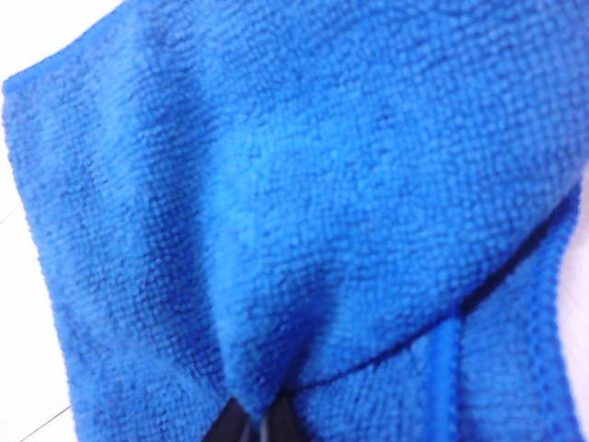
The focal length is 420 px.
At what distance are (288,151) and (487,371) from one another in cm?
6.0

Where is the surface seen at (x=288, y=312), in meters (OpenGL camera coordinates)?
(-0.002, -0.019, -0.086)

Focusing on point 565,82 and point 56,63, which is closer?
point 565,82

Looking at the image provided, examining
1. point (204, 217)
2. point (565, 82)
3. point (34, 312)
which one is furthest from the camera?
point (34, 312)

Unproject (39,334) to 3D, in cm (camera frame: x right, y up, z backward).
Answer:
(-8.0, -3.6, -13.0)

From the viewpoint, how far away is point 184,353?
0.10 m

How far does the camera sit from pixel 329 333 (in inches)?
3.55

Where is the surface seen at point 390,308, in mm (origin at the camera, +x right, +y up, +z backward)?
(19, -18, -86)

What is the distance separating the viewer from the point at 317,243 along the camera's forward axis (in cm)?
8.5

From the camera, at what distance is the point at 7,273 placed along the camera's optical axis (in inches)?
5.41

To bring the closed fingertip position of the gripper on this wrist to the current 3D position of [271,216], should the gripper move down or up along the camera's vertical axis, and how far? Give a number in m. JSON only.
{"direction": "up", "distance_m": 0.038}

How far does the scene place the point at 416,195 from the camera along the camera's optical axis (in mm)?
83

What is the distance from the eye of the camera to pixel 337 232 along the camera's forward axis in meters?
0.09

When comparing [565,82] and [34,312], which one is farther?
[34,312]

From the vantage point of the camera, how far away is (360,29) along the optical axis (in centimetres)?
8.5

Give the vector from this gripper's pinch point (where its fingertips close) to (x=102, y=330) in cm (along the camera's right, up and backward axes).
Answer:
(-3.9, 1.0, -0.6)

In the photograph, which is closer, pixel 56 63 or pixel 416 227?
pixel 416 227

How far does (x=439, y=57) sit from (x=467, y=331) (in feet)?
0.18

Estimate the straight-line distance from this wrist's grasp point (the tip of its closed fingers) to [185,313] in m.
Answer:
0.02

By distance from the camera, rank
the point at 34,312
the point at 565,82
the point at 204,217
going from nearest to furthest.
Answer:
the point at 565,82 < the point at 204,217 < the point at 34,312

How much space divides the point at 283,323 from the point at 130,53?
0.07m

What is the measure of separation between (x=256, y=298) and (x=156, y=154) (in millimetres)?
41

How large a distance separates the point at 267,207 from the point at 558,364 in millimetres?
62

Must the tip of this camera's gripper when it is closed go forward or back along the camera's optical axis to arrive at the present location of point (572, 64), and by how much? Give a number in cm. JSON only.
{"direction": "back", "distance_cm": 2.1}

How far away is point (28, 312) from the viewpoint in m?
0.13

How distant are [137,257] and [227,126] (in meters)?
0.04

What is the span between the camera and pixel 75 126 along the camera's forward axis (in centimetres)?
10.9
